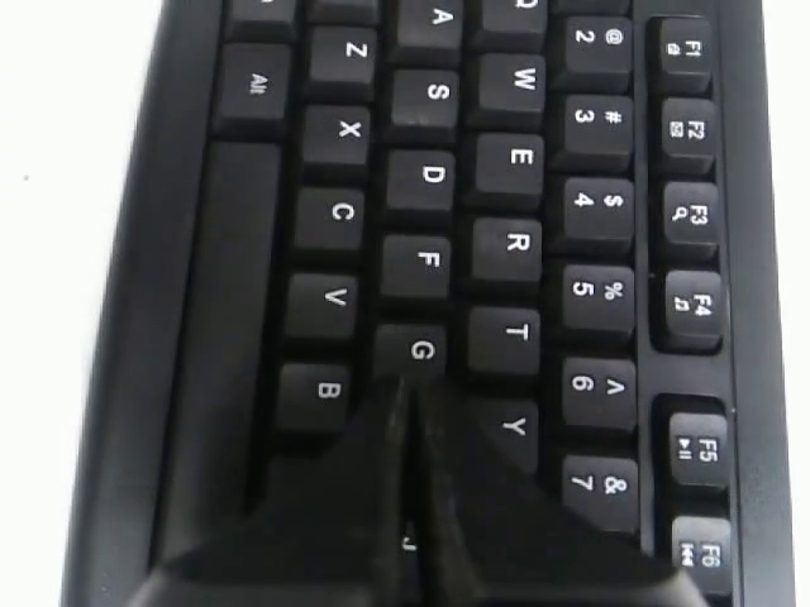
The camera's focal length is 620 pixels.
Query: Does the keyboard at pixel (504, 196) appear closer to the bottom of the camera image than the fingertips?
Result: no
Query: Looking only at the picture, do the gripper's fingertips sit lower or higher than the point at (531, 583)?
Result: higher
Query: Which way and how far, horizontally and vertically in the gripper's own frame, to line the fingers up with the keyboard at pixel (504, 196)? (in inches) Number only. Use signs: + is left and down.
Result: -0.8, -1.7
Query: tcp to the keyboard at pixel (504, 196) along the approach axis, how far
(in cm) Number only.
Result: 3.1
